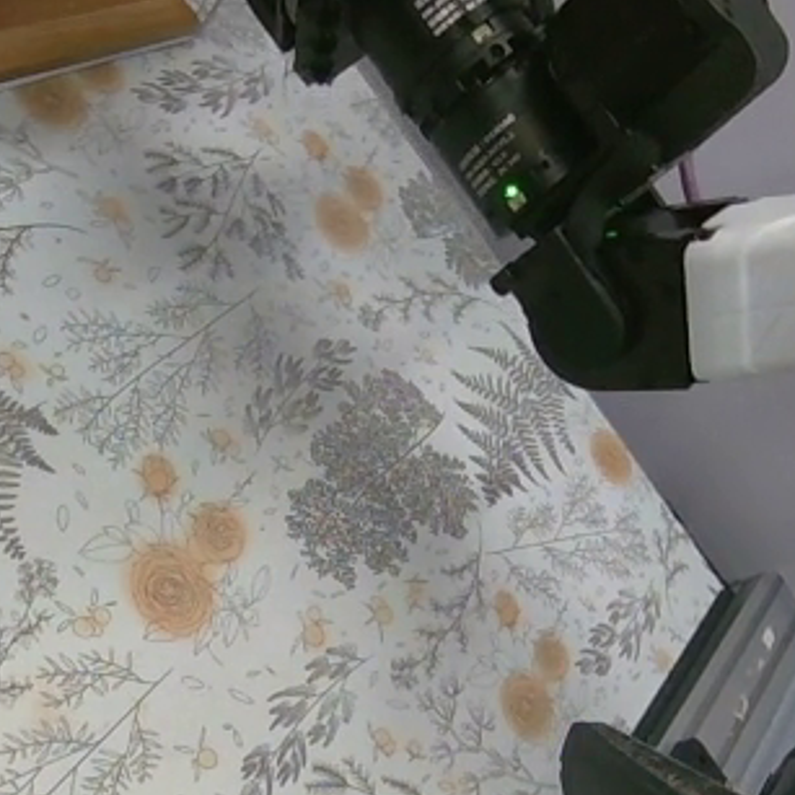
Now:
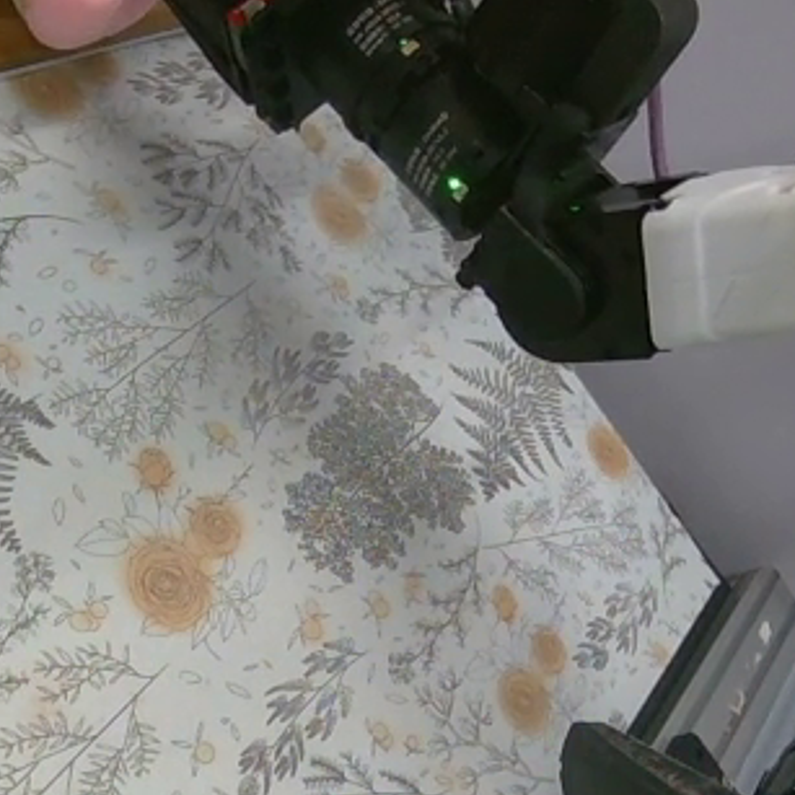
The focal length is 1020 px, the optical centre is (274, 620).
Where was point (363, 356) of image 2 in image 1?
[366, 362]
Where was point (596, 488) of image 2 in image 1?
[599, 493]
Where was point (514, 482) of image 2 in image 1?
[516, 488]
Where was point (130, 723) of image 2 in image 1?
[133, 729]
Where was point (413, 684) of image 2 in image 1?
[415, 690]
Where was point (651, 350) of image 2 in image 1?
moved
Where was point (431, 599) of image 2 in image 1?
[433, 605]
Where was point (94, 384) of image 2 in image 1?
[98, 391]
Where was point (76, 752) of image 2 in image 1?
[79, 757]
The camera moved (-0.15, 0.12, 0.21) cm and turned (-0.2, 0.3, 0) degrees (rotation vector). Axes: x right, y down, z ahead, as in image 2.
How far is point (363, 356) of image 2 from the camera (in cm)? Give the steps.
In image 1: (366, 362)
Lens distortion: small
Without the rotation = (366, 362) rotated by (0.2, -0.3, 0) degrees = (361, 358)
Disparity in x = 361 − 363 = -2 px, too small to triangulate
Depth ≈ 57.4 cm
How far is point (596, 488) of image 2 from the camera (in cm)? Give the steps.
In image 1: (599, 493)
Lens distortion: small
Without the rotation = (599, 493) rotated by (0.2, -0.3, 0) degrees = (593, 490)
Disparity in x = 593 − 596 = -3 px, too small to triangulate
Depth ≈ 66.1 cm
